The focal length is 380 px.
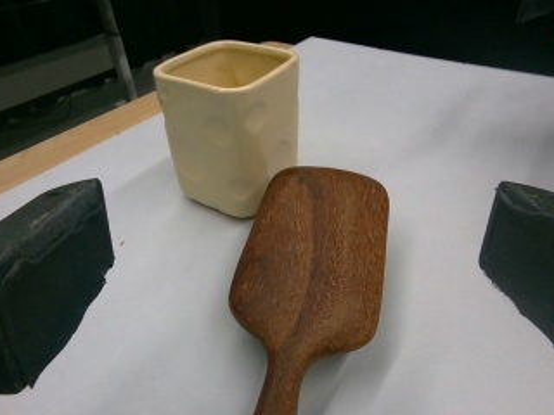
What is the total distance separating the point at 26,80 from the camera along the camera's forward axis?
141.9 cm

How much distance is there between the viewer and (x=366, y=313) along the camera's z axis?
194mm

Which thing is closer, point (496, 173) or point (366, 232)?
point (366, 232)

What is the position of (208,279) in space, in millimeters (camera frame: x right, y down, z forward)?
(-47, 49, 257)

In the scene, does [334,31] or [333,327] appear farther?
[334,31]

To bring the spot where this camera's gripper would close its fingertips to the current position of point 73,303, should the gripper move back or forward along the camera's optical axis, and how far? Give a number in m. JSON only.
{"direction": "back", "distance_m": 0.040}

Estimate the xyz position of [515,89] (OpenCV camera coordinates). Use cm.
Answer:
(29.7, -14.8, 47.1)

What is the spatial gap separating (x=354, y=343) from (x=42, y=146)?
1.383 feet

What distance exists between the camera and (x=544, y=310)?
71 millimetres

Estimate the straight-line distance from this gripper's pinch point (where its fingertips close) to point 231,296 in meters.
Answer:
0.11

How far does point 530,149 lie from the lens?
0.37 m

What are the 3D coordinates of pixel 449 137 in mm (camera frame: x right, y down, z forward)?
(177, -72, 389)

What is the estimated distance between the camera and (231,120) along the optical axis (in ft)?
0.78

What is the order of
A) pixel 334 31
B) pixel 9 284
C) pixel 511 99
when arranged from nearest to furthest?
pixel 9 284, pixel 511 99, pixel 334 31

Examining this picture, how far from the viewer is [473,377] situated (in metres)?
0.20

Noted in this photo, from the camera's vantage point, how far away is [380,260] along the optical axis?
218 mm

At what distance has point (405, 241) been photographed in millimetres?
280

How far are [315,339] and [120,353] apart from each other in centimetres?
11.7

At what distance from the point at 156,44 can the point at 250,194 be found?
1.72m

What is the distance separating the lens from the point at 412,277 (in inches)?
10.02

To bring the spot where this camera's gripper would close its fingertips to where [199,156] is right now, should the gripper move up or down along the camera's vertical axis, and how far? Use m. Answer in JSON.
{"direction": "up", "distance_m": 0.039}

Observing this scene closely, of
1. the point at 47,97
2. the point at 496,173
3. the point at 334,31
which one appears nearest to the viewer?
the point at 496,173

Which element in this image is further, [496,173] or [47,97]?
[47,97]

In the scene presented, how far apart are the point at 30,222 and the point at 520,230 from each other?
9.3 centimetres

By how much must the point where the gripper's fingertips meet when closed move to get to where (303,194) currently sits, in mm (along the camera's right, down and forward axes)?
(9, -10, 133)

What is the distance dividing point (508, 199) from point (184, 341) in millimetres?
195

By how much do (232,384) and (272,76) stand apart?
18.4 centimetres
